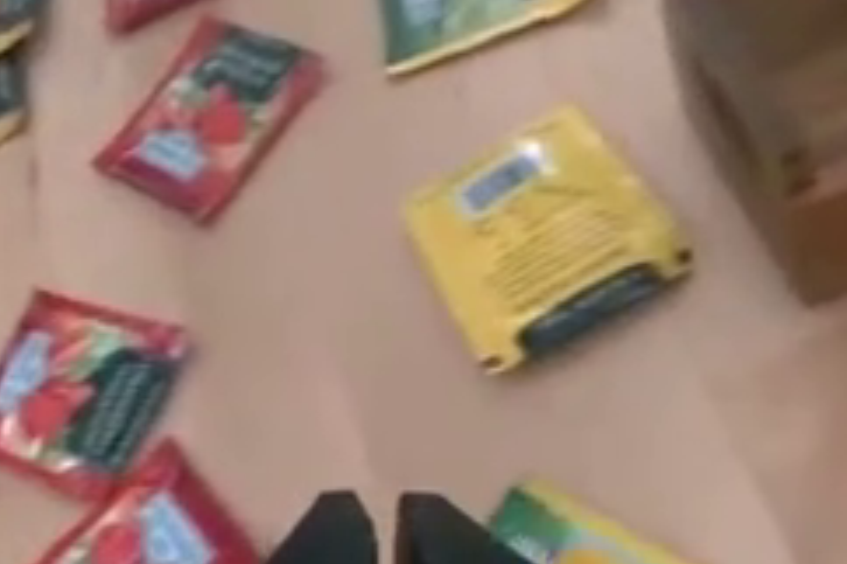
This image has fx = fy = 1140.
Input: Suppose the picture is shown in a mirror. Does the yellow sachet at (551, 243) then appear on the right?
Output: No
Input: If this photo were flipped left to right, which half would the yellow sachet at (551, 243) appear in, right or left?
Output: Left
